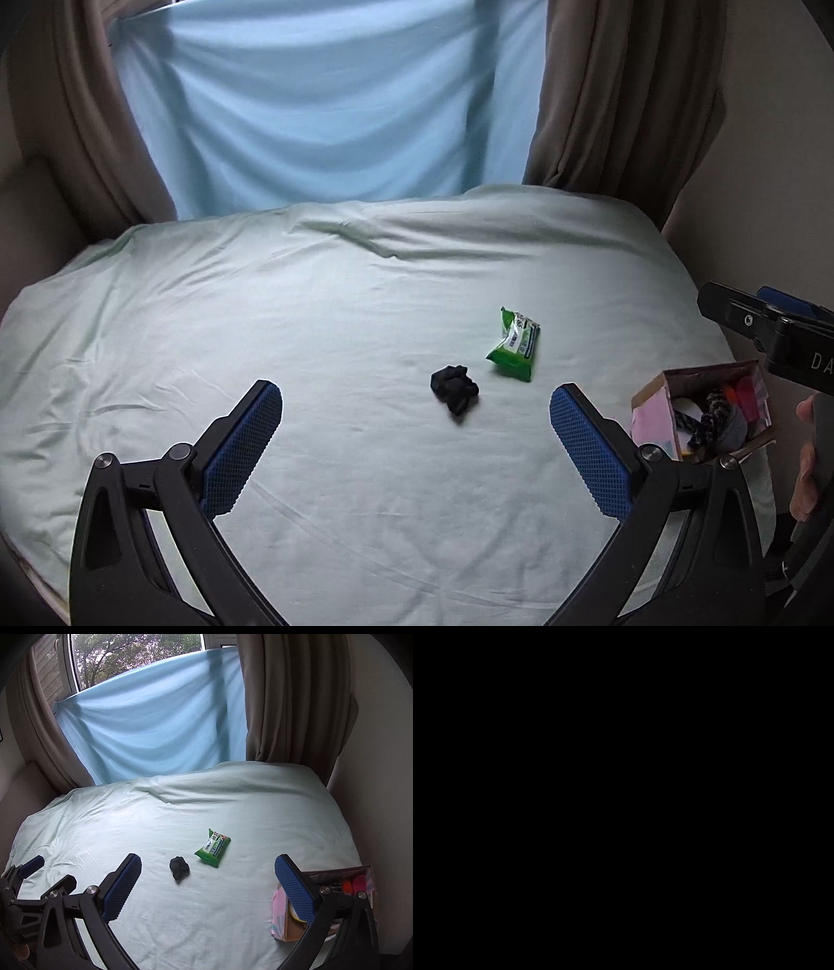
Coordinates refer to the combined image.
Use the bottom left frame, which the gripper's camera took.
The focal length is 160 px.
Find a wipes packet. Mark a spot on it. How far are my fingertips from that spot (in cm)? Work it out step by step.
Where the fingertips would meet: at (207, 854), depth ≈ 12.9 cm
Wipes packet: at (213, 851), depth ≈ 41.1 cm
Ahead = object depth − fingertip depth = 41.1 − 12.9 = 28.2 cm
Right of the fingertips ≈ 1.8 cm
Down from the fingertips ≈ 7.4 cm
Total distance = √(ahead² + right² + down²) = √(28.2² + 1.8² + 7.4²) = 29.2 cm
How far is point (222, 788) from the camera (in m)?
0.578
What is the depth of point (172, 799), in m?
0.590
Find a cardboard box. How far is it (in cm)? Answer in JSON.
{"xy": [280, 913], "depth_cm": 25.2}
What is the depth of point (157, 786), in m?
0.623
